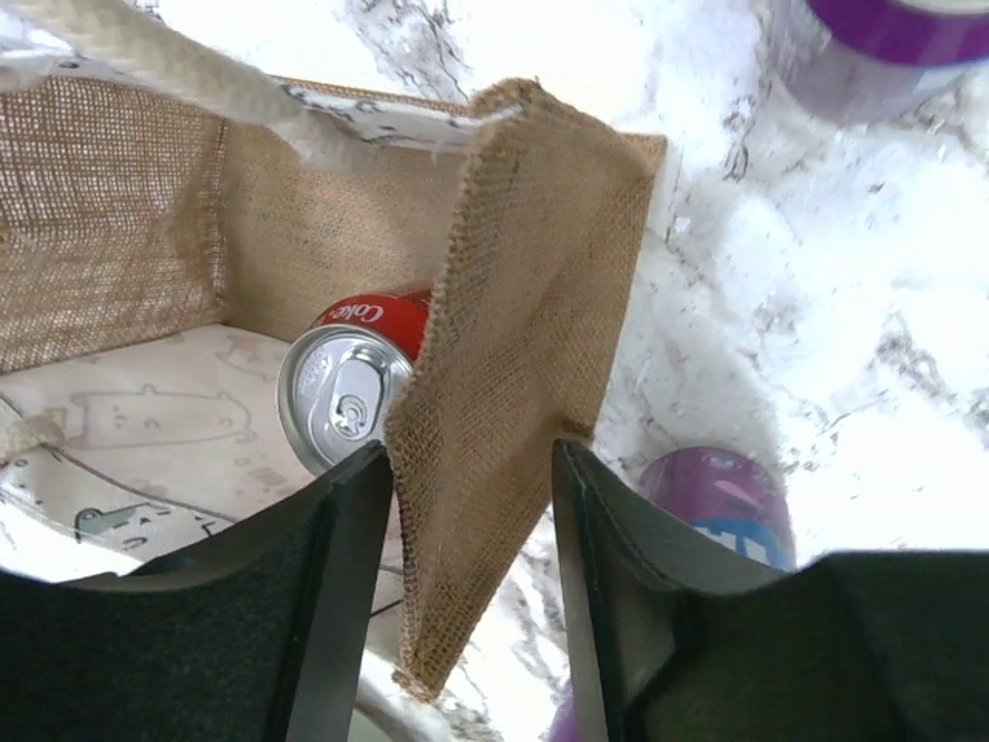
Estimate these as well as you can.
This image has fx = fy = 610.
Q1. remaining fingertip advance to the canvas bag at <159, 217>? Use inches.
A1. It's 6 in.

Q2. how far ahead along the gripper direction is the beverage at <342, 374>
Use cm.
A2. 3 cm ahead.

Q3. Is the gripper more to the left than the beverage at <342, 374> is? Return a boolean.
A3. False

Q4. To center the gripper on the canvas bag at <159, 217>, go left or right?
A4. Left, no doubt.

